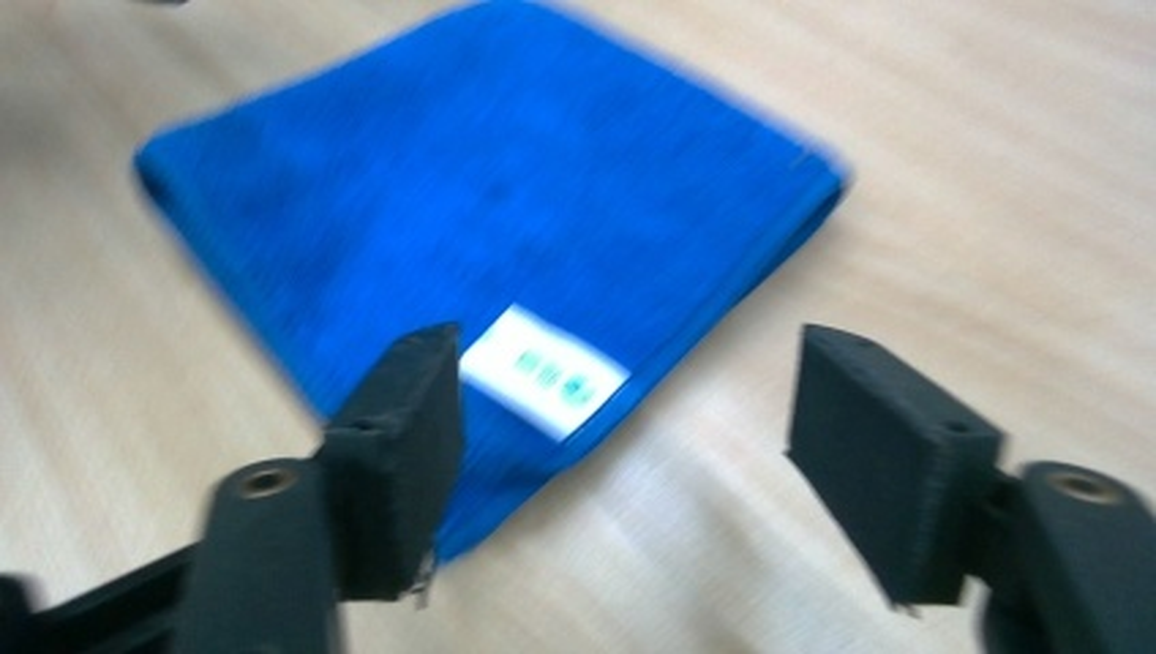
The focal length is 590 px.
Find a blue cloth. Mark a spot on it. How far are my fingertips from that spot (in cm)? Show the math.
Where the fingertips would meet: pixel (623, 361), depth ≈ 11.2 cm
Blue cloth: pixel (494, 170), depth ≈ 17.6 cm
Forward = object depth - fingertip depth = 17.6 - 11.2 = 6.4 cm
Right of the fingertips ≈ -3.3 cm
Down from the fingertips ≈ -5.3 cm
Distance = sqrt(forward^2 + right^2 + down^2) = sqrt(6.4^2 + (-3.3)^2 + (-5.3)^2) = 8.9 cm
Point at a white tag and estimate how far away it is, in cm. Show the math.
Position in the image: (533, 366)
Edges: (482, 332), (596, 408)
Apparent size = sqrt((596 - 482)^2 + (408 - 332)^2) = 137 px
Actual size ≈ 3.4 cm
Depth = focal length * actual size / apparent size = 590 * 3.4 / 137 = 14.6 cm
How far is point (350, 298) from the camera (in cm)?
15.9
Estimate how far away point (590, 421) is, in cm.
13.4
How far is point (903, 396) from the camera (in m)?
0.072
